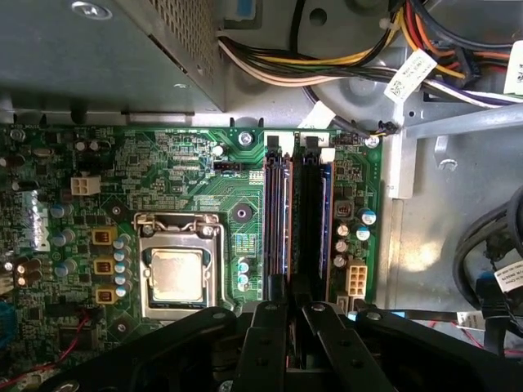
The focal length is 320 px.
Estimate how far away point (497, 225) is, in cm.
19.3
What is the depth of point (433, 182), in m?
0.204
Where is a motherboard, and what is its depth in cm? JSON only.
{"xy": [135, 228], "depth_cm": 18.8}
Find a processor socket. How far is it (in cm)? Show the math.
Position in the image: (176, 269)
Edge pixels: (151, 275), (203, 276)
Apparent size = √((203 − 151)² + (276 − 275)²) = 52 px
True size ≈ 3.1 cm
Depth = focal length × true size / apparent size = 320 × 3.1 / 52 = 19.1 cm
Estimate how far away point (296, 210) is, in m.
0.175
